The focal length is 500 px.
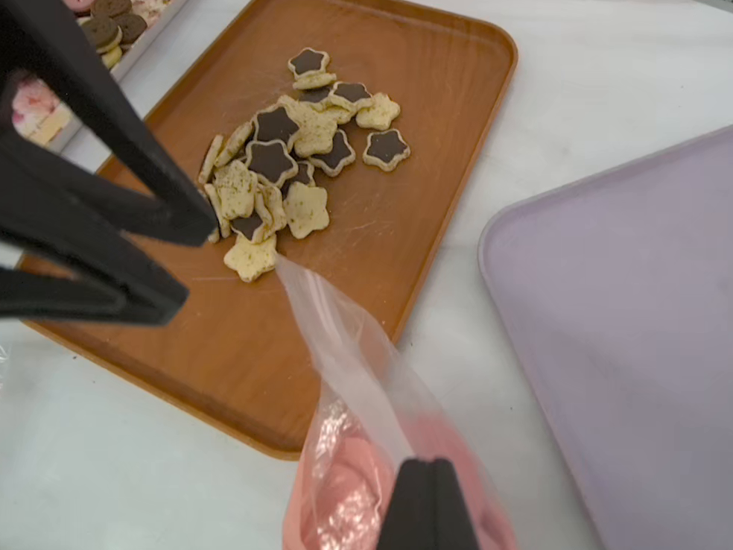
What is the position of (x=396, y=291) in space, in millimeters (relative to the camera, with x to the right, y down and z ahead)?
(18, 7, 283)

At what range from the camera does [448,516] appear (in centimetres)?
8.1

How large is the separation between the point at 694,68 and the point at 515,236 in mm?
200

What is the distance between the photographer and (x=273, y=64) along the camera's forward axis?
377 millimetres

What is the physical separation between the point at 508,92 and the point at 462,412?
0.214 m

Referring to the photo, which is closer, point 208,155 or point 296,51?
point 208,155

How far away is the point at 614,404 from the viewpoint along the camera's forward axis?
241 mm

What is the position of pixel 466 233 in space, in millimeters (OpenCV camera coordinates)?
(61, -24, 296)

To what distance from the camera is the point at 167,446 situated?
0.268 meters

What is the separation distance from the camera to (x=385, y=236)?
30.0 centimetres

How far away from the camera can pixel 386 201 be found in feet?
1.018

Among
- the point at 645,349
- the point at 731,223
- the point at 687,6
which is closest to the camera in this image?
the point at 645,349

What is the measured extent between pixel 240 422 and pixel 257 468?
2.2 cm

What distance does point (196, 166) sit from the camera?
34.1 cm

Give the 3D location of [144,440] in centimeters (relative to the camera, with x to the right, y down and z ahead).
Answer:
(-10.6, 7.3, 27.0)

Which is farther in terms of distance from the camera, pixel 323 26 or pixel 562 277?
pixel 323 26

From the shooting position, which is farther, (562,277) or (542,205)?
(542,205)

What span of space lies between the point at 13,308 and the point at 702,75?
0.408 m

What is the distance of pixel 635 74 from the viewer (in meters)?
0.336

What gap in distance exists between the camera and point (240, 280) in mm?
299

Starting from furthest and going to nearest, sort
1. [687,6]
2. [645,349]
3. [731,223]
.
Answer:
1. [687,6]
2. [731,223]
3. [645,349]

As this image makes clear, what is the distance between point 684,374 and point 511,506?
4.21 inches

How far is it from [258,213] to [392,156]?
3.60 inches
